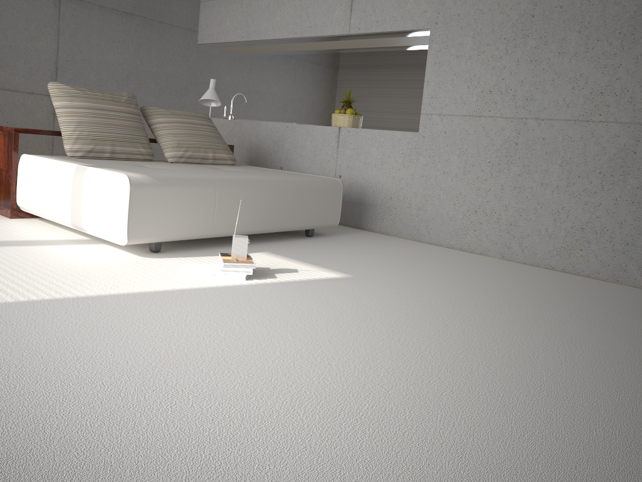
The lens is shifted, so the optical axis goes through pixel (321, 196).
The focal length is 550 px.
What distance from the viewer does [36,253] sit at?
3345 mm

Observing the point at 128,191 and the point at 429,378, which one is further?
the point at 128,191

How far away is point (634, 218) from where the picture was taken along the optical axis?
405 centimetres

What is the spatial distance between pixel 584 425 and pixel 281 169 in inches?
192

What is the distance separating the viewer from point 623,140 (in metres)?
4.09

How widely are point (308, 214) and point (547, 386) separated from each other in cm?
281

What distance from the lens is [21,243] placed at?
355 centimetres

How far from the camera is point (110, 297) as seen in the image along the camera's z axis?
2627 mm

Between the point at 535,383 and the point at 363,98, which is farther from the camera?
the point at 363,98

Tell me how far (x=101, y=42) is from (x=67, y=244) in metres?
4.40

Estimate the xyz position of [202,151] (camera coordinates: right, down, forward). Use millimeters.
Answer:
(-1108, -422, 5194)

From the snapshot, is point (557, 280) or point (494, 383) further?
point (557, 280)

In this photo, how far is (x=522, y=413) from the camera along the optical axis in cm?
183

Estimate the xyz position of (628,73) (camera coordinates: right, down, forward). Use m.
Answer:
(2.25, -0.90, 4.06)

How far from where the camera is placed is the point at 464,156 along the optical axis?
16.1 ft

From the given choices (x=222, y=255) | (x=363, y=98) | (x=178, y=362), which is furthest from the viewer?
(x=363, y=98)

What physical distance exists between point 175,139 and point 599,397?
4035 mm

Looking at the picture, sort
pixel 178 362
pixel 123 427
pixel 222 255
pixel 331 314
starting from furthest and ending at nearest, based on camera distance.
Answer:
pixel 222 255 → pixel 331 314 → pixel 178 362 → pixel 123 427

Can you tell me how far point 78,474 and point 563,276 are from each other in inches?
148

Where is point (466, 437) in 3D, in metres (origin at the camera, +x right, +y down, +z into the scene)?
(0.43, 0.71, 1.64)

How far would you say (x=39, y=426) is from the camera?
148 cm

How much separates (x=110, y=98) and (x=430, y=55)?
2878 millimetres

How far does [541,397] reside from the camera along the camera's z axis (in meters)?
1.97
